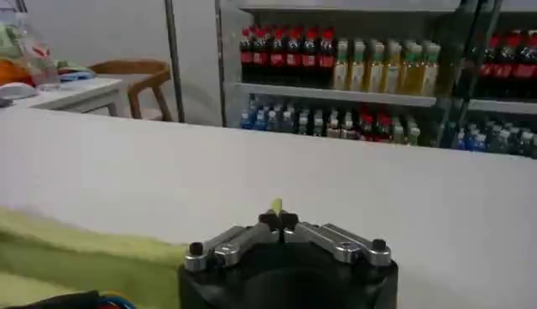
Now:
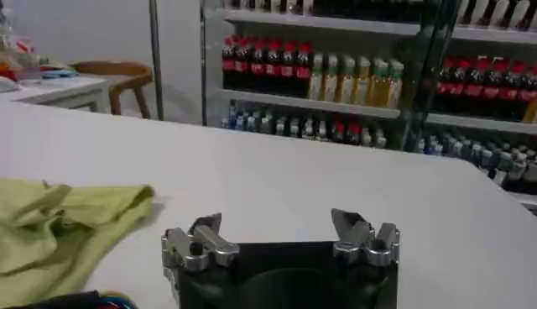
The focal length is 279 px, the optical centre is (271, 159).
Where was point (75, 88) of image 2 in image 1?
[93, 90]
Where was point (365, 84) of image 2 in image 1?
[396, 70]
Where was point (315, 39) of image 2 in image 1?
[338, 23]
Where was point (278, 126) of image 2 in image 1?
[301, 119]
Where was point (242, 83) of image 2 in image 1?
[262, 76]
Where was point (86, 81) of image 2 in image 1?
[104, 82]
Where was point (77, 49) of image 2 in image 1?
[98, 50]
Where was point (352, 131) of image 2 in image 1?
[382, 122]
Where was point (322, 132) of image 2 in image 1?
[349, 124]
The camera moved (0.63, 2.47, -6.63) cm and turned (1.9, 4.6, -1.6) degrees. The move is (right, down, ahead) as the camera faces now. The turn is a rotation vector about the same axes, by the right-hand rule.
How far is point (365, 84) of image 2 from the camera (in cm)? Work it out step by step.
In image 1: (396, 70)
Lens distortion: small
Corrected for the turn = (396, 70) rotated by (-1.9, -4.6, 1.6) degrees = (371, 86)
Parallax in x = 371 - 365 = 6 px, too small to triangulate
Estimated depth ~ 125.7 cm
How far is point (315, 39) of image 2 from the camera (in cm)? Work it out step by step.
In image 1: (338, 23)
Lens distortion: small
Corrected for the turn = (338, 23) rotated by (-1.9, -4.6, 1.6) degrees = (317, 38)
Parallax in x = 317 - 315 = 2 px, too small to triangulate
Estimated depth ~ 152.5 cm
